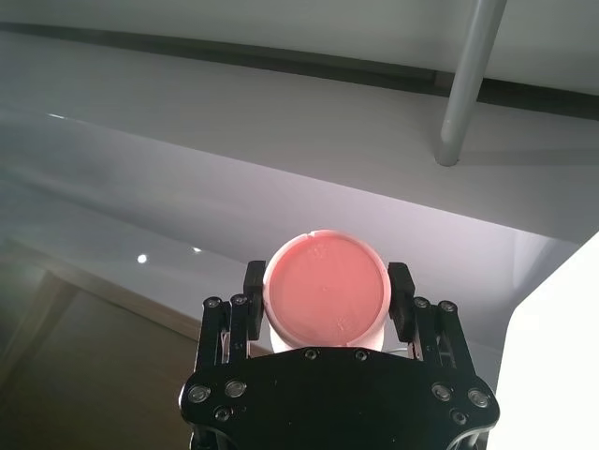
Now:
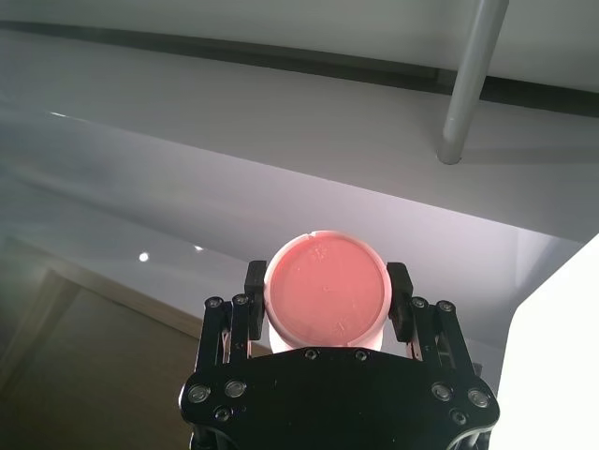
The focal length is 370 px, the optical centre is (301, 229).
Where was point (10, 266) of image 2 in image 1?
[8, 268]
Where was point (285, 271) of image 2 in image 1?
[285, 271]
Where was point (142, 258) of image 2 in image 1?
[141, 260]
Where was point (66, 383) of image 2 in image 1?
[64, 386]
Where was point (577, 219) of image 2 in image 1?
[574, 221]
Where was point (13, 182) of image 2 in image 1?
[11, 184]
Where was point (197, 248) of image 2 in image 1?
[196, 250]
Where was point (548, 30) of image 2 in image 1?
[545, 33]
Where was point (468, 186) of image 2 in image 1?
[466, 187]
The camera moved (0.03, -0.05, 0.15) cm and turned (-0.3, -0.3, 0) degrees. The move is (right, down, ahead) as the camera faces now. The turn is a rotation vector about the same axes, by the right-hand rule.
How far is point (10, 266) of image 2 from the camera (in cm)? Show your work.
Same point in image 1: (8, 268)
Lens distortion: small
Without the rotation = (8, 268) rotated by (0.3, 0.3, 0) degrees = (11, 266)
Shift in x = 11 - 10 = 1 px, too small to triangulate
Depth by eye ~ 148.3 cm
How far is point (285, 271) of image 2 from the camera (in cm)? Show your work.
Same point in image 1: (285, 271)
Lens distortion: small
Without the rotation = (285, 271) rotated by (0.3, 0.3, 0) degrees = (287, 269)
Shift in x = 287 - 285 = 2 px, too small to triangulate
Depth by eye ~ 15.9 cm
